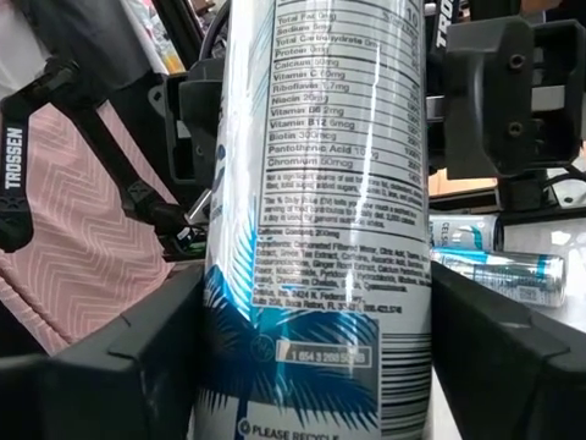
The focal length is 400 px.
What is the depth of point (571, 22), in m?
0.154
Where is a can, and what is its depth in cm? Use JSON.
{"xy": [318, 293], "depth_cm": 7.6}
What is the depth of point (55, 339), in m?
1.888
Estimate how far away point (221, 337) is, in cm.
8.0
